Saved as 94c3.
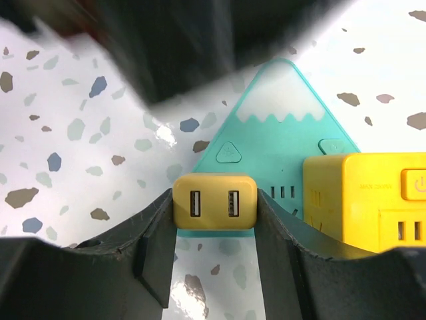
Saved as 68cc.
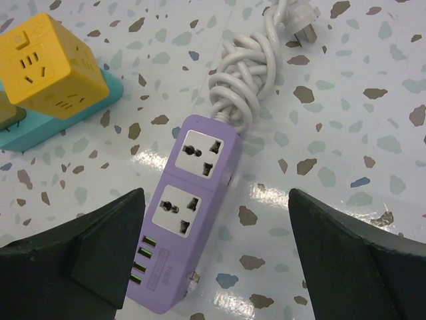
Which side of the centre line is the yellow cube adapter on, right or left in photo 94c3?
Right.
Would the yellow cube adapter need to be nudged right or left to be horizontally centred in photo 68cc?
Right.
